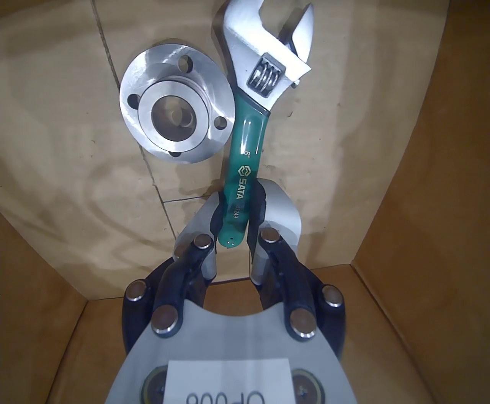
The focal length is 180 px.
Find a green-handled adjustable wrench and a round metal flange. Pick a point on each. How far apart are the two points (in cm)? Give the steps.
Green-handled adjustable wrench: pixel (268, 65), depth ≈ 8.3 cm
Round metal flange: pixel (176, 97), depth ≈ 8.6 cm
Gap across the image ≈ 4.6 cm
Depth gap = 8.6 - 8.3 = 0.3 cm
Straight-line distance = √(gap across the image² + depth gap²) = √(4.6² + 0.3²) = 4.6 cm
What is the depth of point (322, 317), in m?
0.061
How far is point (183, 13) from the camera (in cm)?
7.2
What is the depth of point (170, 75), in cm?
8.1
